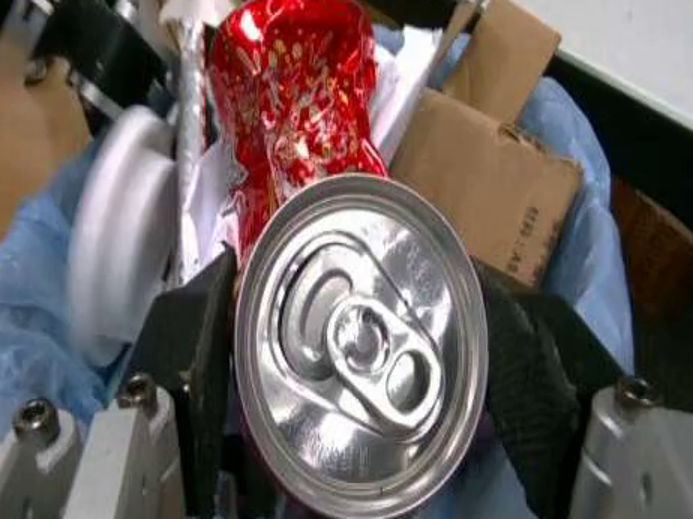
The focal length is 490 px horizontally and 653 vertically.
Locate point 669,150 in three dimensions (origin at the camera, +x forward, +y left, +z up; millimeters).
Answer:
(265, -163, 41)

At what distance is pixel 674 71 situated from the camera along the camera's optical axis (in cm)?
26.7

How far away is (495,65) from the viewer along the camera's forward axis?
0.777 ft

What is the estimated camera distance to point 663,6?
309 mm

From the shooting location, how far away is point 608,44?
0.289m

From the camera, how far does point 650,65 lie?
273 millimetres

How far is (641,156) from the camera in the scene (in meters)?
0.285

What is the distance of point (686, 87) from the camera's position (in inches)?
10.16

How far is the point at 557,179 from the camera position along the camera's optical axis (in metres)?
0.209

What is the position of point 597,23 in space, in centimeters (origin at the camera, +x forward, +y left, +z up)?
(30.4, -14.6, 10.4)

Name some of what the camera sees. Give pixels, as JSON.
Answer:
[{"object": "crushed red can", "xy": [299, 98]}]
